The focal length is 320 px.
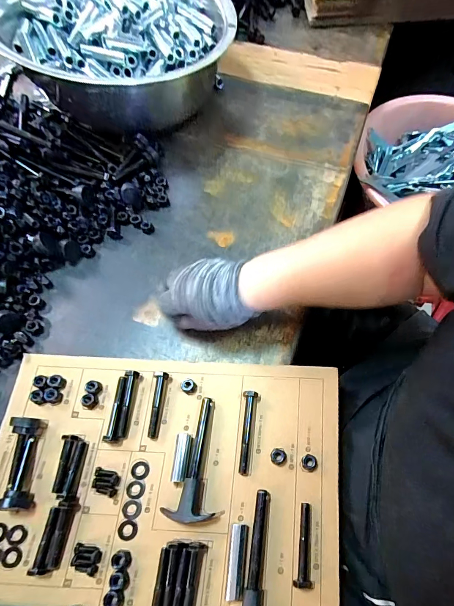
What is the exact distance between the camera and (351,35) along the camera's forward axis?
2.456 ft

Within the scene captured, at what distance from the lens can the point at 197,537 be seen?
0.297m

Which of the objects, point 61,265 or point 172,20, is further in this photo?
point 172,20

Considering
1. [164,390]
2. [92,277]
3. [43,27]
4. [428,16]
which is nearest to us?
[164,390]

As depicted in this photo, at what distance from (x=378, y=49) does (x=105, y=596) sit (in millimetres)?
996

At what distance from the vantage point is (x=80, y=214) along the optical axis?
1.760 feet

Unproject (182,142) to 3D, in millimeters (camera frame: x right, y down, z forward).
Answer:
(-57, -236, 618)

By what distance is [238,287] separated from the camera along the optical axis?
35.9cm

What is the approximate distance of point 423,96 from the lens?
746 millimetres

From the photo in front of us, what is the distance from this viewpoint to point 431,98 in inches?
29.41

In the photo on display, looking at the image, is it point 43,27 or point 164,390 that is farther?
point 43,27

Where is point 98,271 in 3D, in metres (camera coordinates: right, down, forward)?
(-0.169, -0.027, 0.517)

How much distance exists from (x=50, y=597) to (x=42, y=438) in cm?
16.0

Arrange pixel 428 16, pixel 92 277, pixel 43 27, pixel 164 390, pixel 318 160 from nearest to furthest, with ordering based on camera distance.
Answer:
pixel 164 390
pixel 92 277
pixel 318 160
pixel 43 27
pixel 428 16

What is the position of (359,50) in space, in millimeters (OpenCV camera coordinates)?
(278, -475, 740)

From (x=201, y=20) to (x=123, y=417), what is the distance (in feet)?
2.112

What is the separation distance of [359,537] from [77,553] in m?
0.283

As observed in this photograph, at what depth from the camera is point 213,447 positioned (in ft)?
1.126

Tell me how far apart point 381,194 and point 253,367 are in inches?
17.16

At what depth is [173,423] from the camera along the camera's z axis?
36.7cm

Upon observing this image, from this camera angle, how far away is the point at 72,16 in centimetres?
66.9

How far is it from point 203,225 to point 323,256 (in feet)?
0.772
